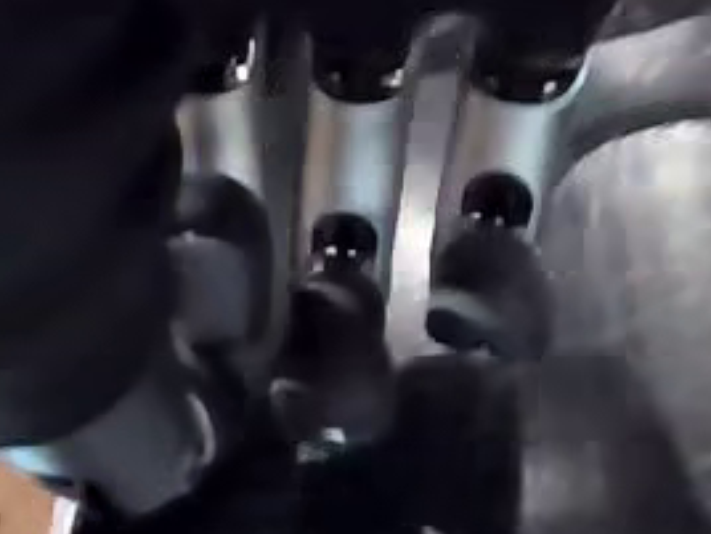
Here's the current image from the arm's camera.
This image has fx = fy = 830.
What is the depth value of the spot at pixel (x=216, y=144)? Answer in a sentence.
The spot at pixel (x=216, y=144) is at a depth of 115 millimetres.
What is the distance between the camera and the spot at pixel (x=569, y=471)? Answer in a sentence.
From the viewpoint of this photo, the spot at pixel (x=569, y=471) is 140 millimetres away.
Identify whichever of the spot at pixel (x=149, y=282) and the spot at pixel (x=67, y=155) lies farther from the camera. Answer in a sentence.
For the spot at pixel (x=149, y=282) versus the spot at pixel (x=67, y=155), the deeper object is the spot at pixel (x=149, y=282).
How much distance separates the camera from the spot at pixel (x=311, y=264)? Answer in a sentence.
Looking through the camera, the spot at pixel (x=311, y=264) is about 132 millimetres away.
